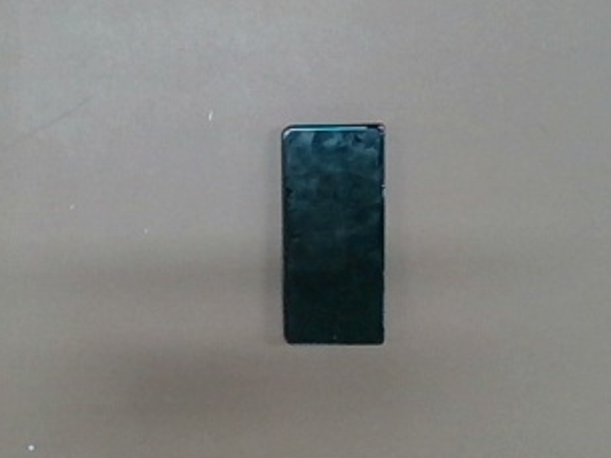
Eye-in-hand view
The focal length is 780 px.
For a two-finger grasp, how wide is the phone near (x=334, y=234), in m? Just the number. 0.07
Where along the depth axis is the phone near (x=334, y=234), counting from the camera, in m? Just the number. 0.55
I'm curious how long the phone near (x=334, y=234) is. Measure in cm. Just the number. 16
